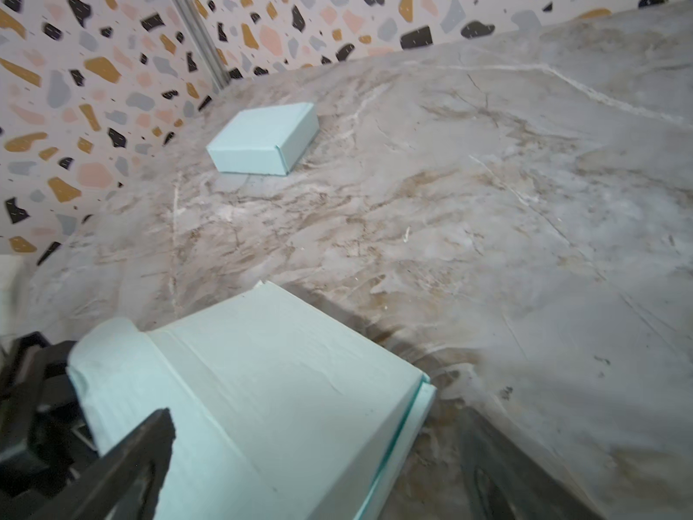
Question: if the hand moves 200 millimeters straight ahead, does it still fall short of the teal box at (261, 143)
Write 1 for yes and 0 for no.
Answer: 1

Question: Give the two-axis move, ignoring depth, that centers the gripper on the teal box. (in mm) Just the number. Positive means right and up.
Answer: [-69, 36]

